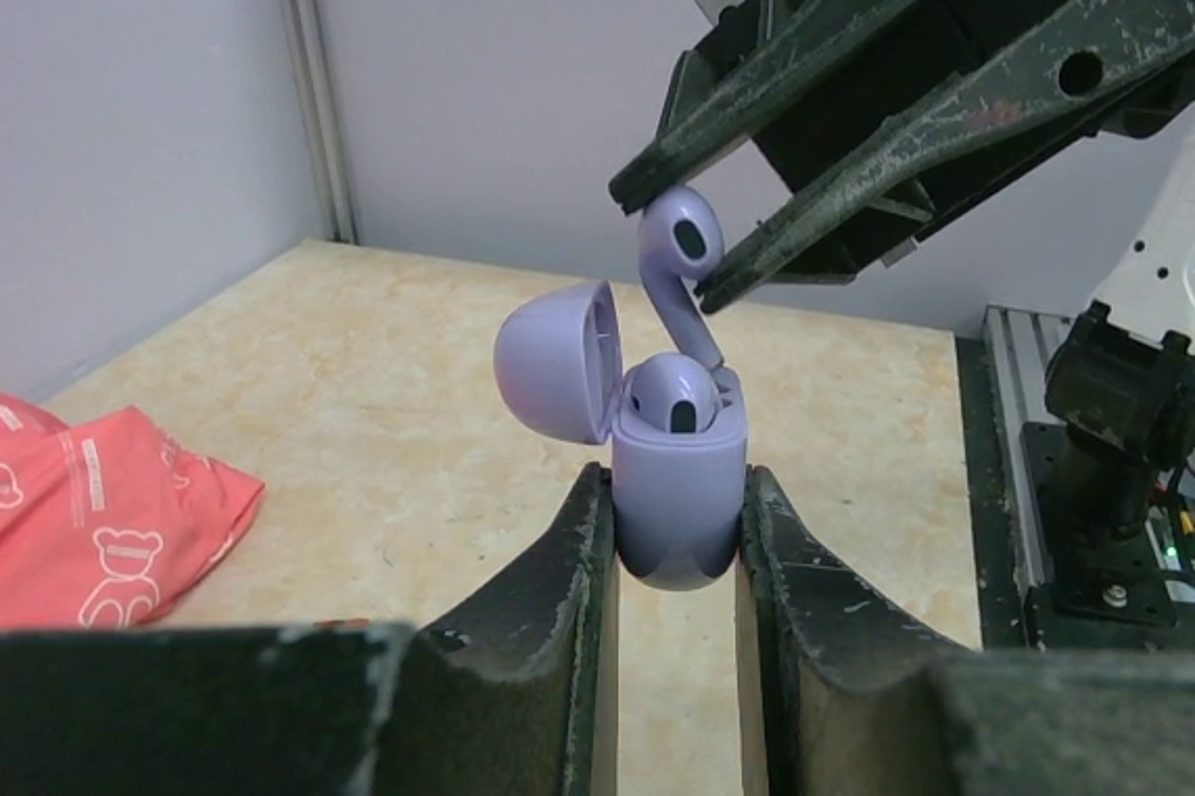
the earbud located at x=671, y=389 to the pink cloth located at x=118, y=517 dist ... 45 cm.
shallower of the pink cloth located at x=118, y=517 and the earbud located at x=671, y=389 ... The earbud.
